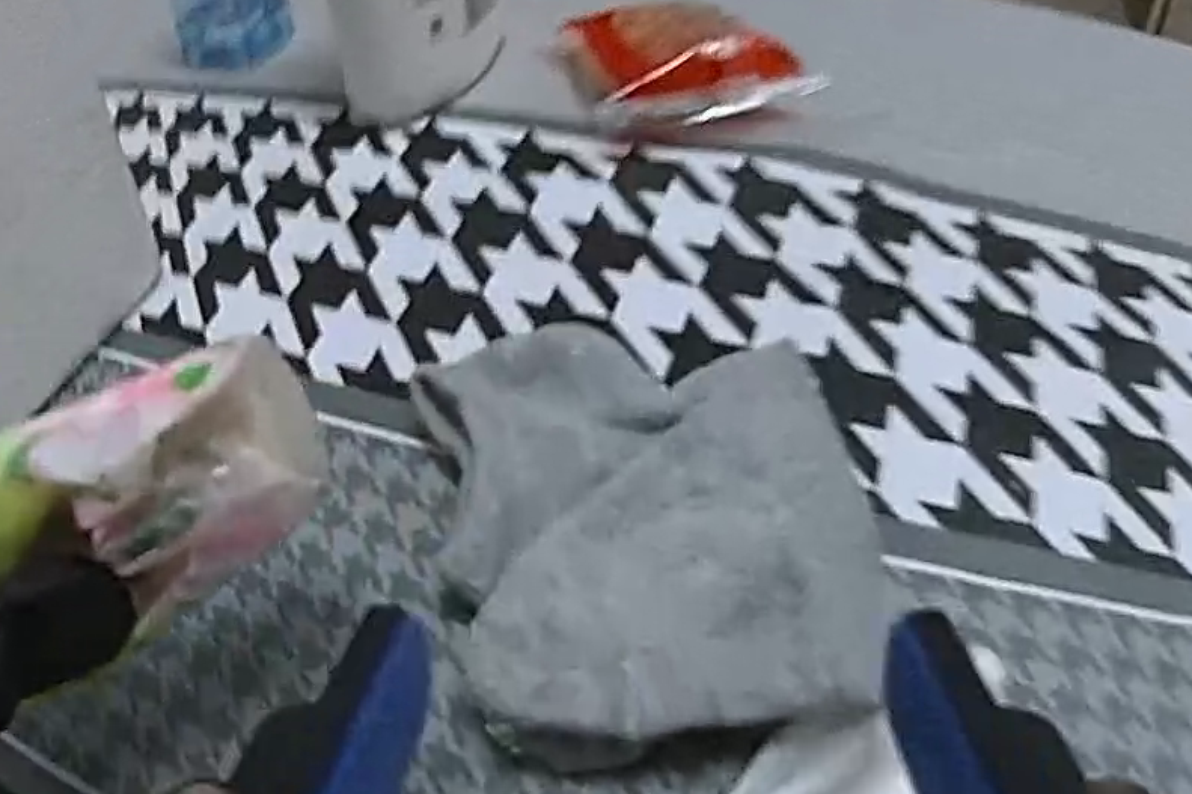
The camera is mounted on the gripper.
<question>What's the grasp width for the limp gray sock seen at [654, 552] (centimeters)? Leave out the unit.</question>
<answer>8</answer>
<question>Quick one: depth of the limp gray sock seen at [654, 552] (centimeters)? Leave out the unit.</question>
<answer>17</answer>
